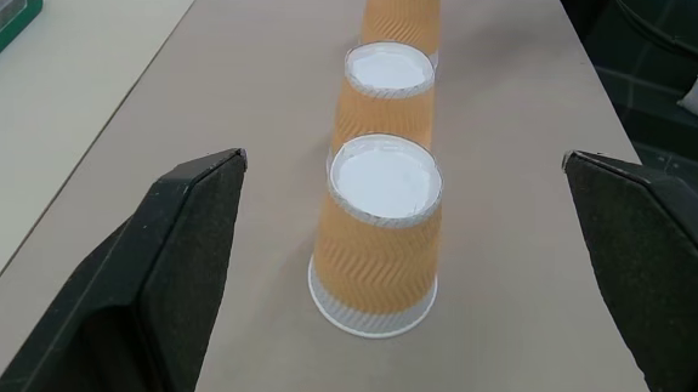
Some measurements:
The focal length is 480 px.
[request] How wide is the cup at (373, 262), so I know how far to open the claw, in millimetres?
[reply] 55 millimetres
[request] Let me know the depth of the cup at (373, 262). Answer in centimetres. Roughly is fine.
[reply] 20 centimetres
